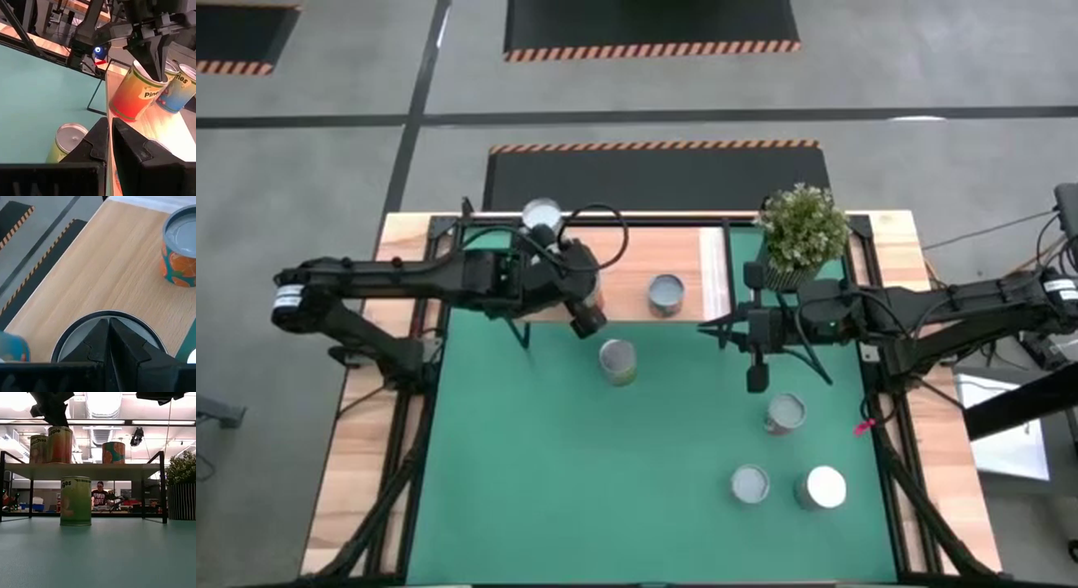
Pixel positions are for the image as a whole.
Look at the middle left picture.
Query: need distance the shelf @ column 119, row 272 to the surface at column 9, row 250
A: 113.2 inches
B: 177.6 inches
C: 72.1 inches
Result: C
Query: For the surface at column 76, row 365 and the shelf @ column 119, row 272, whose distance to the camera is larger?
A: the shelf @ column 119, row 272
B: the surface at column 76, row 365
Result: A
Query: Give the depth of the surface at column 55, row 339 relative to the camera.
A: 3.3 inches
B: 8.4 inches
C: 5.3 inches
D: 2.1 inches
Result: B
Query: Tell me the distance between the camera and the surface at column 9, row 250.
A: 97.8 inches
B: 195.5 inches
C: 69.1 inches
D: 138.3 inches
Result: C
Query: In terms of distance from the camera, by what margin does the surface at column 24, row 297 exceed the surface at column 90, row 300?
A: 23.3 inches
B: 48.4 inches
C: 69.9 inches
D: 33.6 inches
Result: B
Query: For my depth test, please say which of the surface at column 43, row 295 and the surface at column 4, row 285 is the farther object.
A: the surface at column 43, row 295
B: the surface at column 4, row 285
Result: B
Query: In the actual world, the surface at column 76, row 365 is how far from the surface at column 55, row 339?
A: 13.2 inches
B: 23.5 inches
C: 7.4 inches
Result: C
